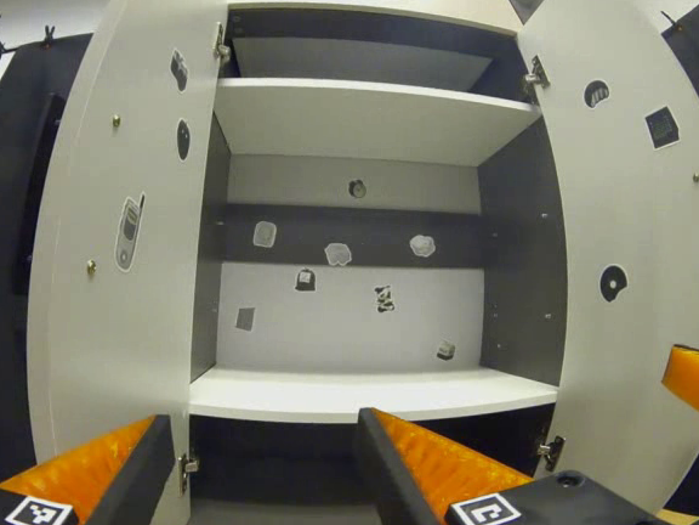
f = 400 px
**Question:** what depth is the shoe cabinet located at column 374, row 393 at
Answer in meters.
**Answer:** about 0.490 m

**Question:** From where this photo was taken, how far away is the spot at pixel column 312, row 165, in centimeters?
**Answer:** about 66.5 cm

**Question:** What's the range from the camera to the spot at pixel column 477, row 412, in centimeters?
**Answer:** about 41.5 cm

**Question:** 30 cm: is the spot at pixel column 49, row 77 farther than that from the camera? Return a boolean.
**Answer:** true

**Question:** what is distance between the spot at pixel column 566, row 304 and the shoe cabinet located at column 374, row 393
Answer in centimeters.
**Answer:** about 28.1 cm

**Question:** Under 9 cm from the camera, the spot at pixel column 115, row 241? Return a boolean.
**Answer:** false

